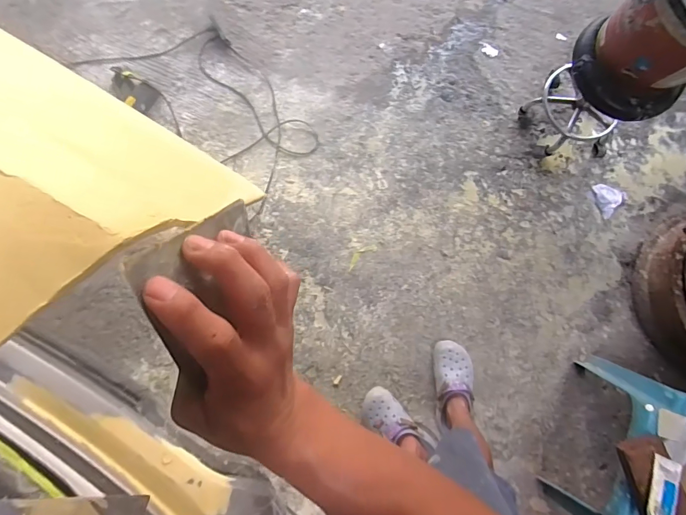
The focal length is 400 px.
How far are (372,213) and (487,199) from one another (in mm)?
417

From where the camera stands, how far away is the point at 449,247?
1388 millimetres

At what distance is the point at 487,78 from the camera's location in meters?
1.40

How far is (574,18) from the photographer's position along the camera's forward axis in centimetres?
135.1

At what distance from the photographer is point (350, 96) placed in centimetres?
147.3

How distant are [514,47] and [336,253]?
1.03m

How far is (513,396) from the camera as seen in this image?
135.7cm

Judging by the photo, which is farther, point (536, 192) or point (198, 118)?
point (198, 118)

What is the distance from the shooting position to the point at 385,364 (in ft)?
4.63

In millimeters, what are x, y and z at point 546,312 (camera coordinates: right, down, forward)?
(690, 184, 1312)

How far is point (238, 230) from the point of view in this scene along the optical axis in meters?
0.29

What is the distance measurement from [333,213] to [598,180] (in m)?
0.95

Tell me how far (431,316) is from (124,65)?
1.51 metres

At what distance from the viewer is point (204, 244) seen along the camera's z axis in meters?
0.24

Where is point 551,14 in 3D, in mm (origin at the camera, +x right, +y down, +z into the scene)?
(798, -923, 1379)

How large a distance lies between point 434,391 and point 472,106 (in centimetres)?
101.3

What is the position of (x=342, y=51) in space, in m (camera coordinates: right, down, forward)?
(0.002, -0.812, 1.520)

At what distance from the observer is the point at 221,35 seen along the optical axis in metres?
1.53

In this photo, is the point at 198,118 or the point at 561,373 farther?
the point at 198,118

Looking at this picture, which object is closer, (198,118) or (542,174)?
(542,174)

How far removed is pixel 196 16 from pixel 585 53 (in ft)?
4.57
